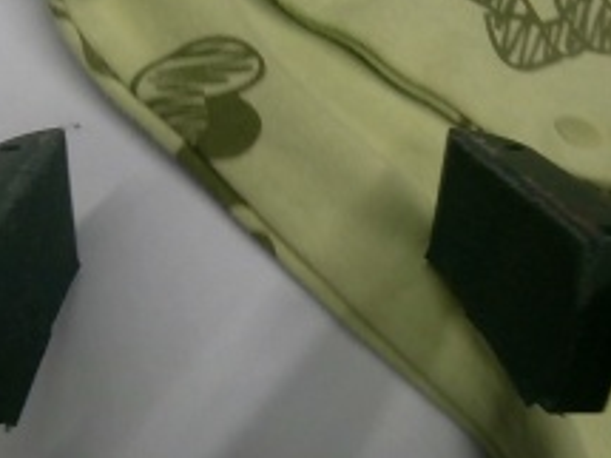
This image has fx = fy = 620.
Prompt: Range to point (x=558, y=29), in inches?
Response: around 5.7 in

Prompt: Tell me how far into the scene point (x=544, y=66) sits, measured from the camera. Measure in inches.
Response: around 5.4 in

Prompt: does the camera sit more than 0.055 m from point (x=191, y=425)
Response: yes

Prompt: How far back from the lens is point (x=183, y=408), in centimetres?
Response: around 9.6 cm

